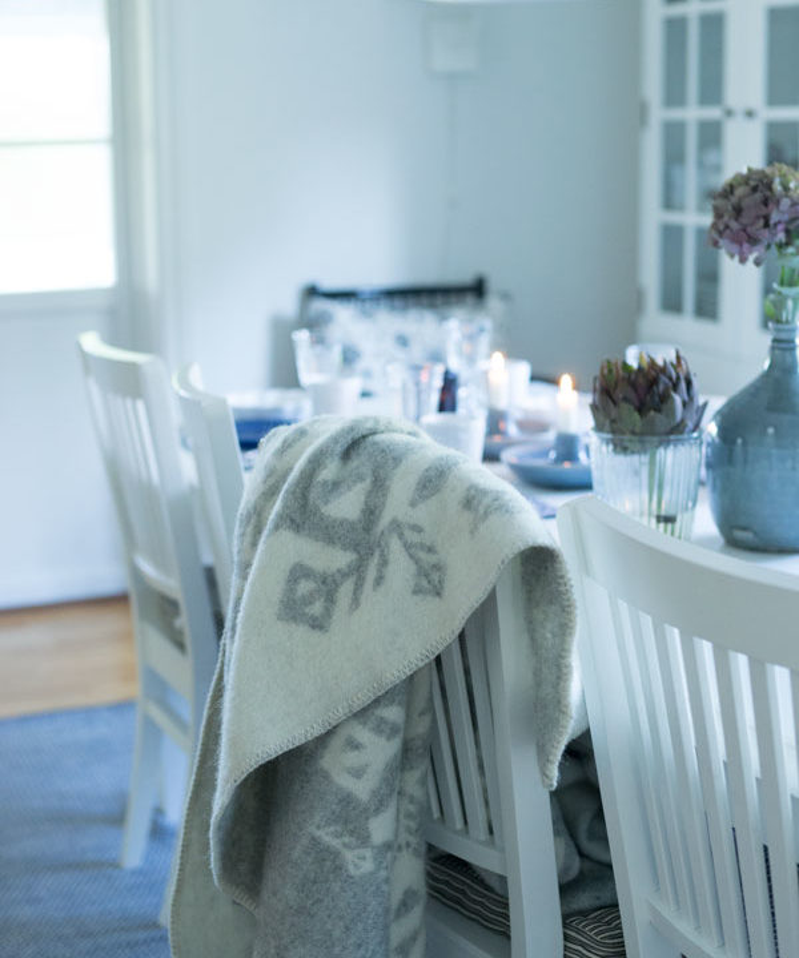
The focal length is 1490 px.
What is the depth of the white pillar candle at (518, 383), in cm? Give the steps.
Opposite edges: (515, 358), (518, 407)
Real size: about 8.2 cm
Apparent size = sqrt((518 - 515)^2 + (407 - 358)^2) = 49 px
Depth = focal length * real size / apparent size = 1490 * 8.2 / 49 = 249.3 cm
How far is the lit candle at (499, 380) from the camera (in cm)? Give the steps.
Opposite edges: (497, 351), (499, 410)
Real size: about 9.6 cm
Apparent size = sqrt((499 - 497)^2 + (410 - 351)^2) = 59 px
Depth = focal length * real size / apparent size = 1490 * 9.6 / 59 = 242.4 cm
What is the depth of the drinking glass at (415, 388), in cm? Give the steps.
Opposite edges: (415, 362), (415, 422)
Real size: about 9.1 cm
Apparent size = 422 - 362 = 60 px
Depth = focal length * real size / apparent size = 1490 * 9.1 / 60 = 226.0 cm
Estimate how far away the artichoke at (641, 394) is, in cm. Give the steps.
Opposite edges: (591, 405), (704, 405)
Real size: about 13.1 cm
Apparent size = 704 - 591 = 113 px
Depth = focal length * real size / apparent size = 1490 * 13.1 / 113 = 172.7 cm
